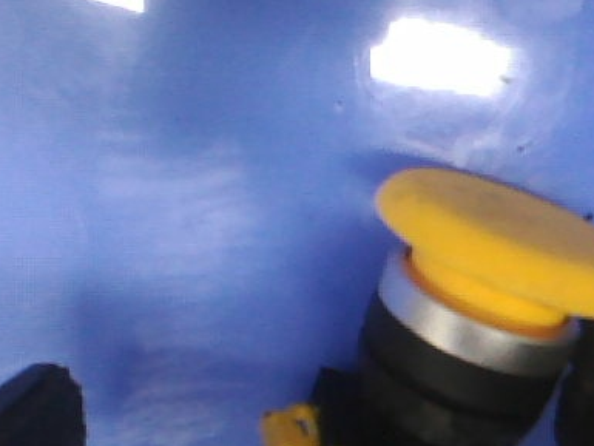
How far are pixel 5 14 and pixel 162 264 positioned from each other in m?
0.04

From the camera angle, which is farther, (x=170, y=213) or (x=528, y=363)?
(x=170, y=213)

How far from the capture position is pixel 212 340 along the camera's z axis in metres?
0.13

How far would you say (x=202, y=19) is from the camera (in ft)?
0.37

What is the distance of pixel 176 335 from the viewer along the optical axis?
126 millimetres

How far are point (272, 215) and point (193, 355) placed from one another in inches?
1.09

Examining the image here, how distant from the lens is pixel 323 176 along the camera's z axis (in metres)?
0.12

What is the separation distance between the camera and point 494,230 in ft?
0.32

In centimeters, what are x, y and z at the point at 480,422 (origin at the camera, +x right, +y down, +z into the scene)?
(2.5, 2.7, 10.3)

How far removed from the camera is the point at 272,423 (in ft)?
0.37

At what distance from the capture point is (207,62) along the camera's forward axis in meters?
0.11

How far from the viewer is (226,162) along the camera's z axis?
0.386 feet

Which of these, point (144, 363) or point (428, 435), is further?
point (144, 363)

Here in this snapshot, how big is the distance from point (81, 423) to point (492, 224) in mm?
63

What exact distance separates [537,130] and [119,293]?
0.07m

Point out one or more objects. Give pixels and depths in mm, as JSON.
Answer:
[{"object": "button", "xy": [475, 363], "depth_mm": 100}, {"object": "shiny blue floor", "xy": [60, 176], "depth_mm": 119}]

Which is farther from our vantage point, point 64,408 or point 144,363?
point 144,363

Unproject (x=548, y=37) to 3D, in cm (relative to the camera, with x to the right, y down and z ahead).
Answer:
(3.7, -2.7, 11.1)
